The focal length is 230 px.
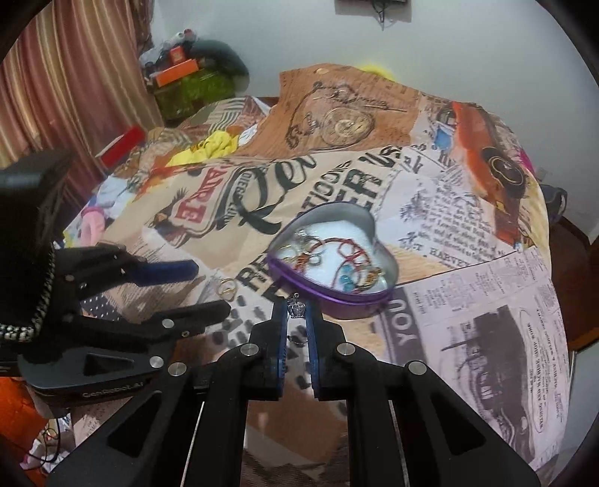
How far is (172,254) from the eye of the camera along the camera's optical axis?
0.763 feet

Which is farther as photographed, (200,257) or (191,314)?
(200,257)

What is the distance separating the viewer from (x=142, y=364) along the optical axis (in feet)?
0.26

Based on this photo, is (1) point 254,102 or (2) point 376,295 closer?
(2) point 376,295

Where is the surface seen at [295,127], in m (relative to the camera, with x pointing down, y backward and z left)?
(-0.291, -0.509, -0.008)

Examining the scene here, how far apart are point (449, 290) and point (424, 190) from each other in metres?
0.13

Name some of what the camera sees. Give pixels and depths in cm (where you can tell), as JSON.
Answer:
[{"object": "gold ring", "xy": [227, 287]}, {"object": "purple heart-shaped tin", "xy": [330, 296], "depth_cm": 15.7}, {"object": "small silver crown charm", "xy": [297, 309], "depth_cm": 12.5}]

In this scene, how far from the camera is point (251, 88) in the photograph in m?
1.41

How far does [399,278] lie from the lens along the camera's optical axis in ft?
0.62

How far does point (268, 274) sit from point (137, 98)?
186.2 centimetres

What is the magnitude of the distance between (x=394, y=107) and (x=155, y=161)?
791 millimetres

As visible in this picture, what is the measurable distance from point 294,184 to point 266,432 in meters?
0.28

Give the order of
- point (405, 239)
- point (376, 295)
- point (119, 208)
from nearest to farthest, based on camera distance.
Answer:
point (376, 295) → point (405, 239) → point (119, 208)

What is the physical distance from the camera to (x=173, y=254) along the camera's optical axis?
23.2 centimetres

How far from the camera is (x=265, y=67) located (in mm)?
1222

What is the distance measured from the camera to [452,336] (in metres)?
0.14

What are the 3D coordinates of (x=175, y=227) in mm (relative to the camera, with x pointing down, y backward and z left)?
(-24, -261, 143)

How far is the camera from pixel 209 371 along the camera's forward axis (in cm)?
7.0
